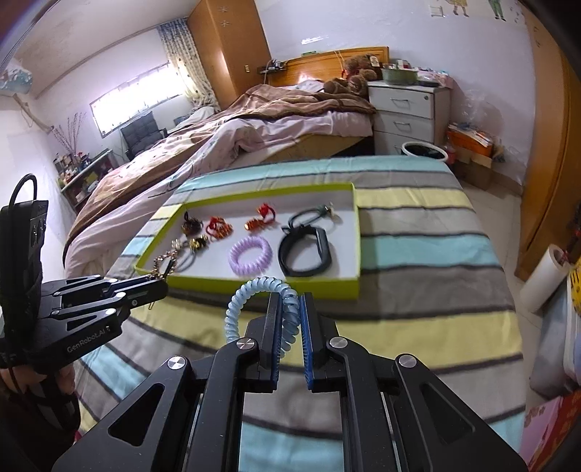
distance from camera to the spot at pixel (318, 68)?
A: 88.4cm
B: 151.2cm
B
Tell me the distance from the viewpoint to the spot at pixel (441, 199).
A: 17.6cm
B: 25.6cm
B
Between the spot at pixel (117, 316) and the spot at pixel (388, 346), which is further from where the shot was taken?
A: the spot at pixel (117, 316)
B: the spot at pixel (388, 346)
B
How far is the spot at pixel (388, 346) located from the spot at pixel (117, 316)?
A: 40.2cm
B: 20.5cm
B
